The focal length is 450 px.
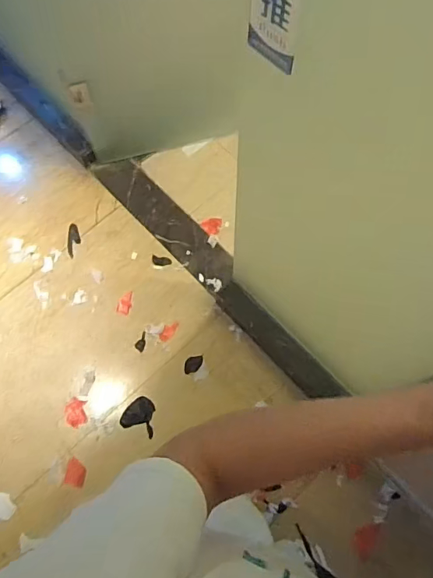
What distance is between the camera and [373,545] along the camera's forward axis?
126.1cm

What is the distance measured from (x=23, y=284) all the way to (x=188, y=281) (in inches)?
22.05

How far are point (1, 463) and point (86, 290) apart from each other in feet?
1.891

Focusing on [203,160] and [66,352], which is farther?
[203,160]

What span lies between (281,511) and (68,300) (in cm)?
93.3

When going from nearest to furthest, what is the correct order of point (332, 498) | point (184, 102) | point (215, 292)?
point (332, 498), point (215, 292), point (184, 102)

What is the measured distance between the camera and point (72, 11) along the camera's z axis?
1378 millimetres

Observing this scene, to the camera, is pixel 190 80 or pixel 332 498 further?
pixel 190 80

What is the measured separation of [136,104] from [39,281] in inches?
27.84

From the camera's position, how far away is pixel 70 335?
146.0 centimetres

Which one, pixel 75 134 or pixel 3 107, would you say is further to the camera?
pixel 3 107

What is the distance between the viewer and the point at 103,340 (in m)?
1.456

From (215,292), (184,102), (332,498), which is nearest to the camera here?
(332,498)

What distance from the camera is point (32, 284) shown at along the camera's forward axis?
1531 mm

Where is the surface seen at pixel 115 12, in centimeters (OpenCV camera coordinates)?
(-31.2, -85.3, 139.2)

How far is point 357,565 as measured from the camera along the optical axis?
1.257 metres

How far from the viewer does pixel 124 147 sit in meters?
1.660

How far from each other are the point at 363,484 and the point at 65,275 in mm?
1155

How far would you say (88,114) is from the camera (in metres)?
1.531

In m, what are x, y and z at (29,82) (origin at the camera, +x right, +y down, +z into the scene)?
(-0.722, -0.797, 1.736)

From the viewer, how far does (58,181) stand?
166.6cm

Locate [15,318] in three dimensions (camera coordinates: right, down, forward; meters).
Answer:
(-0.661, 0.099, 1.485)

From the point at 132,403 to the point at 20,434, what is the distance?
1.081 feet
